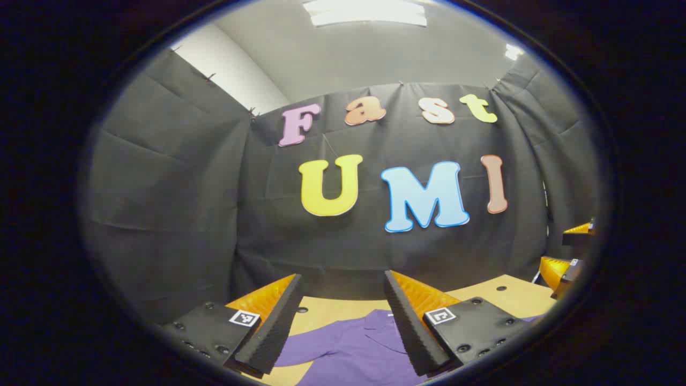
- The spot at (333, 132) or the spot at (250, 162), which one's closer?
- the spot at (333, 132)
- So how far away from us is the spot at (241, 178) in this picture?
- 1.115 meters
- Let me check the distance from the spot at (333, 132) to the spot at (462, 98).
- 0.898 meters
